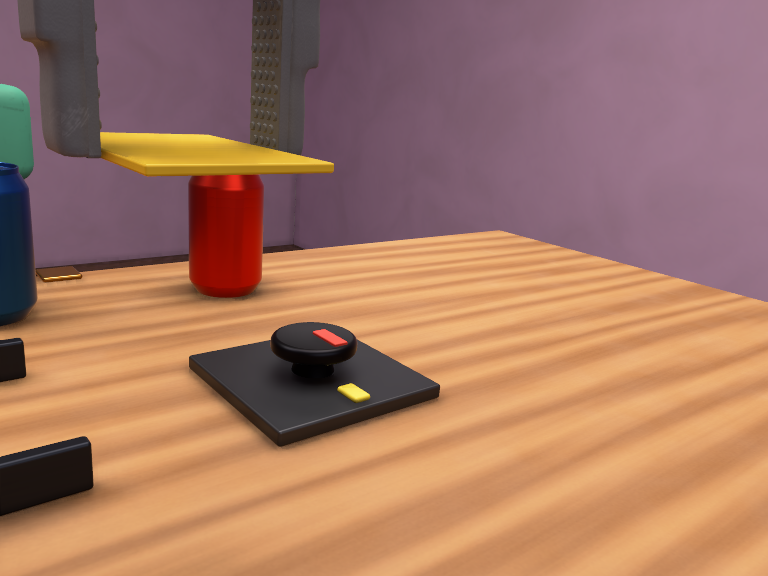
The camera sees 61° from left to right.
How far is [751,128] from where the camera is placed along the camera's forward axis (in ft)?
6.542

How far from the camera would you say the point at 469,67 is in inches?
112.00

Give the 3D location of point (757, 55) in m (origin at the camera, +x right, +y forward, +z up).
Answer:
(1.127, 1.957, 0.701)

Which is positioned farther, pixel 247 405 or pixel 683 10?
pixel 683 10

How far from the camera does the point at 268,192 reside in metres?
3.962

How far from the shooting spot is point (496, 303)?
0.632 m

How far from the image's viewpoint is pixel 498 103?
9.004ft

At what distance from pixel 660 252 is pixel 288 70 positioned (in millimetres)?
2292

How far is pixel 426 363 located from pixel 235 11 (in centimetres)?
353.5

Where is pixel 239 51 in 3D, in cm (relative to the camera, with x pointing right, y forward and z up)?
(-80.4, 360.8, 131.6)

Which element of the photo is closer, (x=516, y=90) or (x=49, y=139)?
(x=49, y=139)

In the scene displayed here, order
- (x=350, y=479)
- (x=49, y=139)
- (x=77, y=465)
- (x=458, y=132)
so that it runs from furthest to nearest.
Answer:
(x=458, y=132) > (x=350, y=479) > (x=77, y=465) > (x=49, y=139)

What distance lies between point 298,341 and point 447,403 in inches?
4.06

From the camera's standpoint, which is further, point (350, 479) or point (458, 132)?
point (458, 132)

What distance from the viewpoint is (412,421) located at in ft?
1.277

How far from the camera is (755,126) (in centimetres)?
198.5

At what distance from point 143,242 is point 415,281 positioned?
3.185 metres

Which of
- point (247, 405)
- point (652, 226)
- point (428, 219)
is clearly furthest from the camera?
point (428, 219)

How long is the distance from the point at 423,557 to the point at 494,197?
8.665 feet

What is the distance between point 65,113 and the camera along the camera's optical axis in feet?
0.557

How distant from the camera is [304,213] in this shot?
403.1cm

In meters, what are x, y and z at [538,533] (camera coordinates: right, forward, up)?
(0.071, 0.296, -0.112)

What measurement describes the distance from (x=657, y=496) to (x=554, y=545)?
78 millimetres
